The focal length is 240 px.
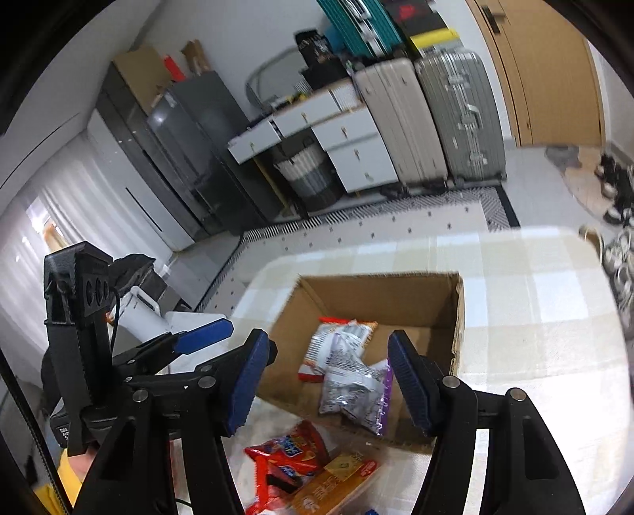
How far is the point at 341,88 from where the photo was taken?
1.301 meters

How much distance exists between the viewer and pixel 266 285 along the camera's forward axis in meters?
0.576

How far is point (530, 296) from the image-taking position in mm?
252

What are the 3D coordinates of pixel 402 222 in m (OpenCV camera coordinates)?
(0.472, -0.334, 1.463)

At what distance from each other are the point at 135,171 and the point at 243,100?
1.968 metres

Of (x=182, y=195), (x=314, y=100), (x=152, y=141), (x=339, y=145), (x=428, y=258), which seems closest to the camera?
(x=428, y=258)

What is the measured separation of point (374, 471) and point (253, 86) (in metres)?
2.774

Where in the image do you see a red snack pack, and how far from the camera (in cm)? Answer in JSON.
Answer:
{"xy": [289, 455], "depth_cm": 21.9}

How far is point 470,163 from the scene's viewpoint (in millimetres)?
1314

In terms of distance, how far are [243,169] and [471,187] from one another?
1976mm

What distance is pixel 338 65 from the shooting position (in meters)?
1.246

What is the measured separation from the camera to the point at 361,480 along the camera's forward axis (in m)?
0.184

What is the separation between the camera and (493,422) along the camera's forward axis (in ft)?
0.198

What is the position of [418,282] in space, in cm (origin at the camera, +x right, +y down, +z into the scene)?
(9.9, 0.8, 25.4)

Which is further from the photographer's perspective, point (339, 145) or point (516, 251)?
point (339, 145)

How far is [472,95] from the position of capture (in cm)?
97.3

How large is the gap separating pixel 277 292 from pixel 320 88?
5.454 ft

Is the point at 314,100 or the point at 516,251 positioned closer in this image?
the point at 516,251

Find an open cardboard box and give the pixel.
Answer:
(455,317)
